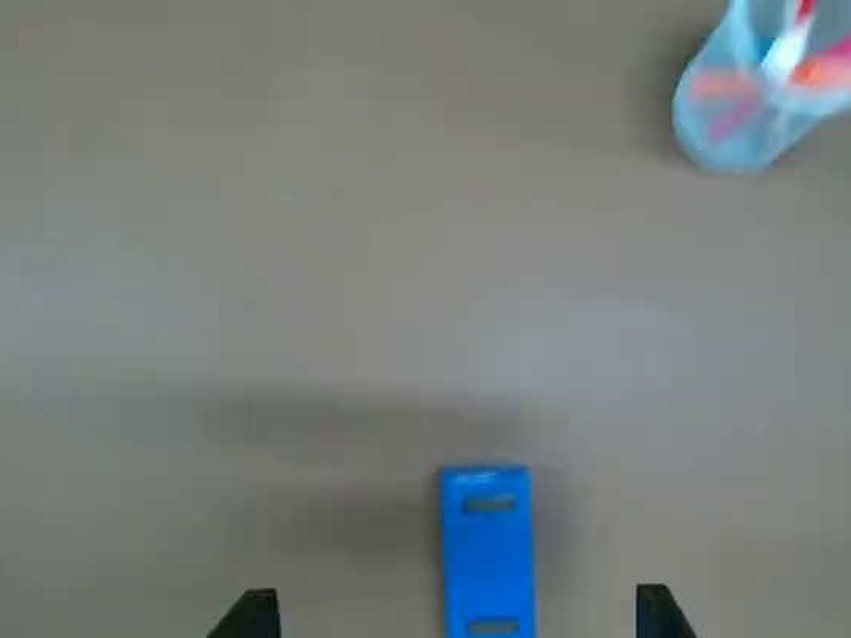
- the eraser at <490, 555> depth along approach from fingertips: 0.189 m
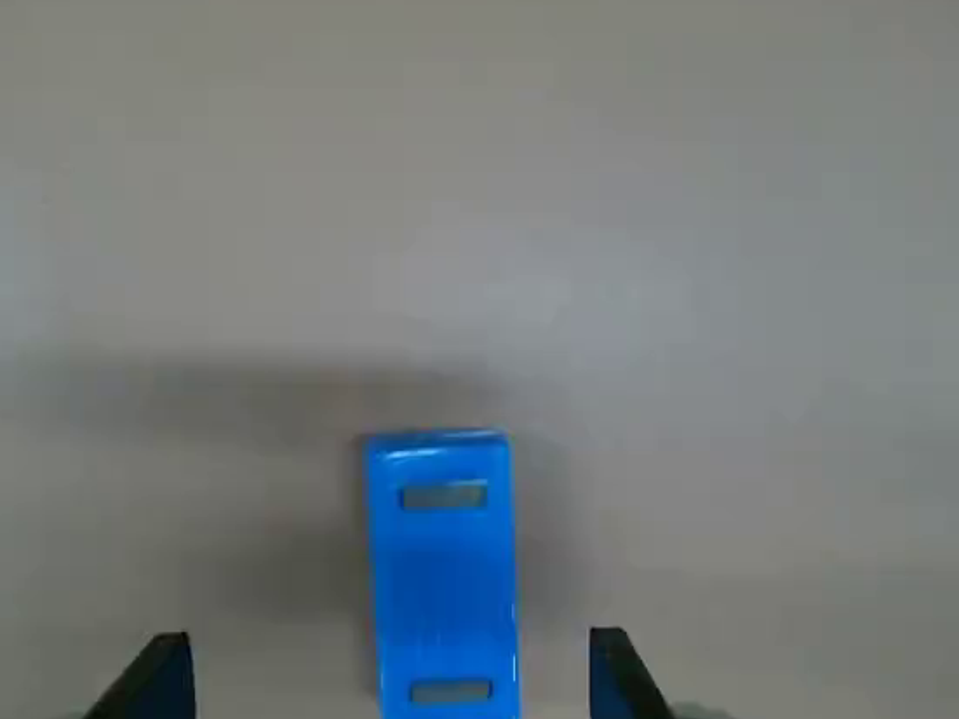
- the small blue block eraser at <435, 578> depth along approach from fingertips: 0.084 m
